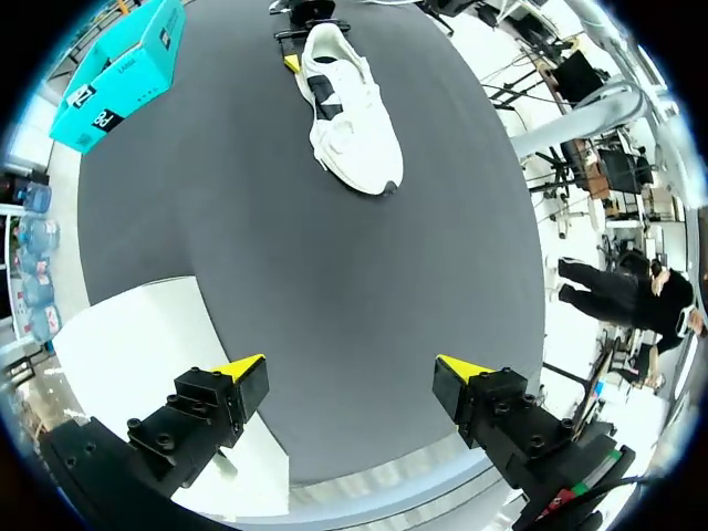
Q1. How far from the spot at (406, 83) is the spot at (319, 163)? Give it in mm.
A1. 255

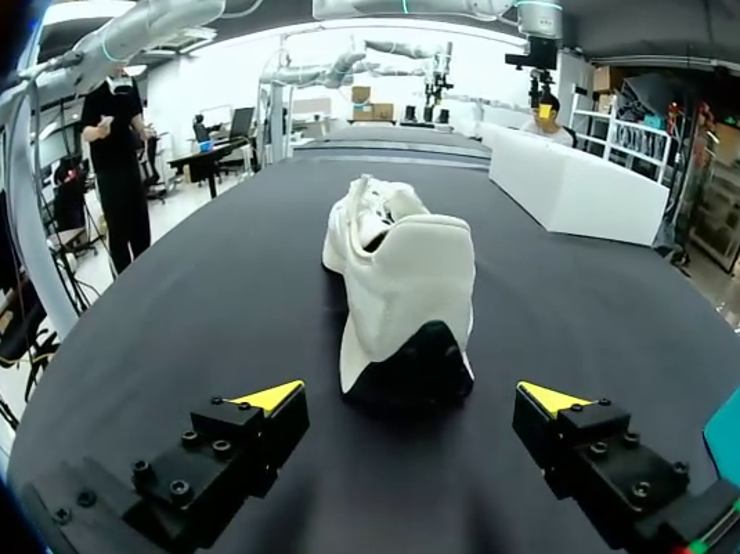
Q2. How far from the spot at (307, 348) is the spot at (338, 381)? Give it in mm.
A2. 42

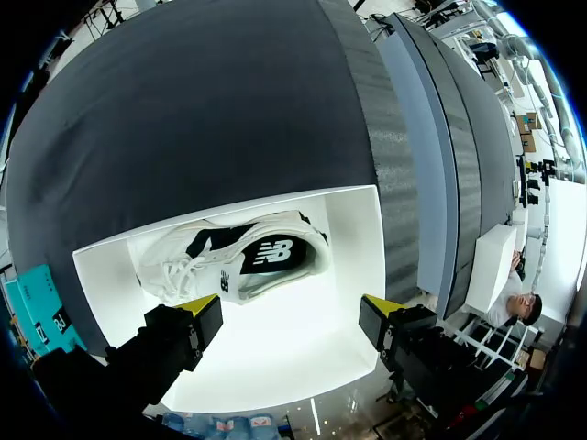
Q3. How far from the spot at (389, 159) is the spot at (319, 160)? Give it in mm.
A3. 162

